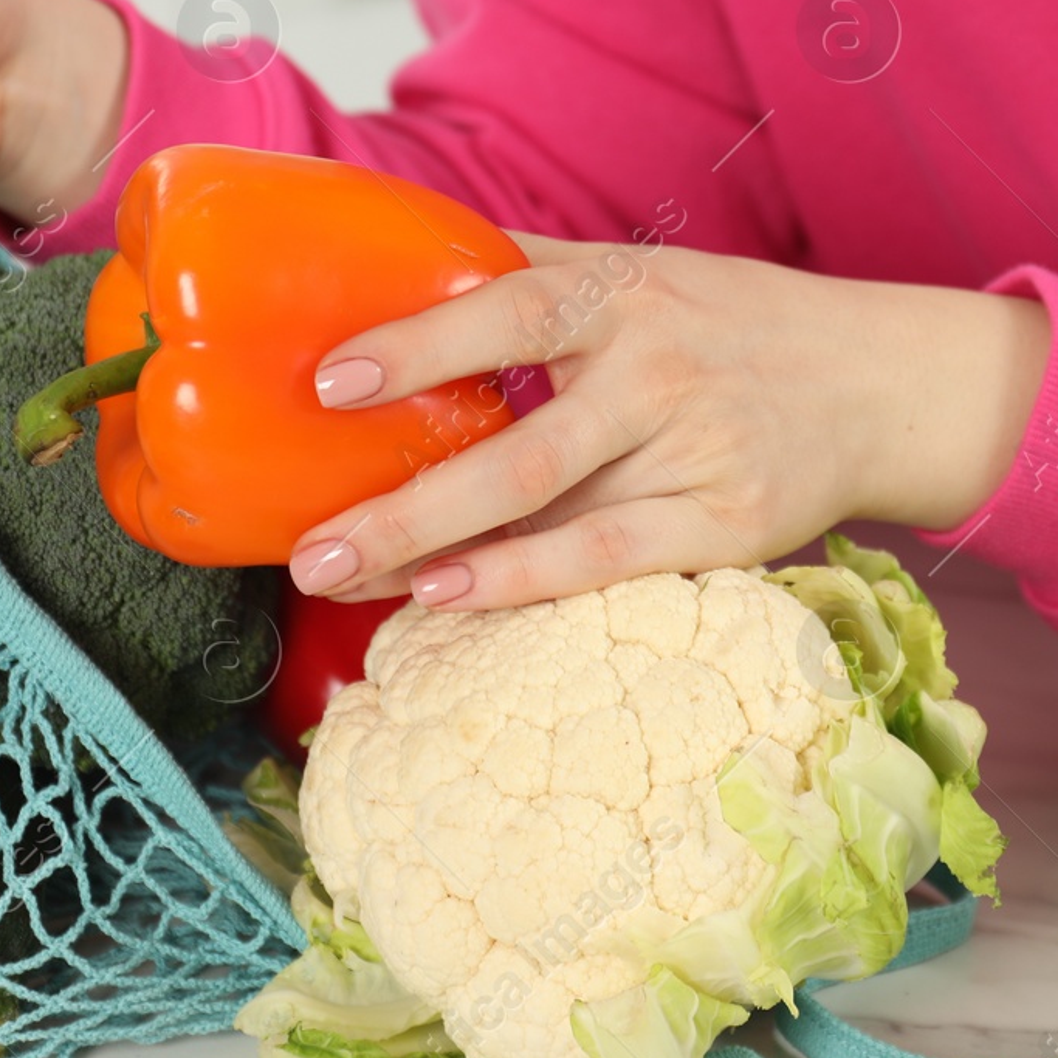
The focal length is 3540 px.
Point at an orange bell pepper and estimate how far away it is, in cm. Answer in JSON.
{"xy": [262, 346], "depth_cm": 97.2}
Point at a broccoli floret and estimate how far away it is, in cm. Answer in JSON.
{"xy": [56, 505], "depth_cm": 99.7}
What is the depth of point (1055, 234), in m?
1.30
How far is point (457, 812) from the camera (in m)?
0.96
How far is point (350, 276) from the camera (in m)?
0.98
